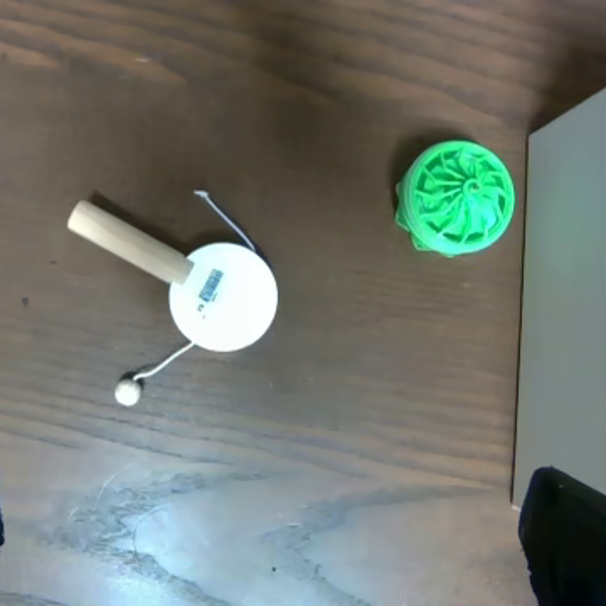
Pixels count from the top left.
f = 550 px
**How far am I from the green ball near column 460, row 196, measured at the fingertips? Roughly is fine.**
195 millimetres

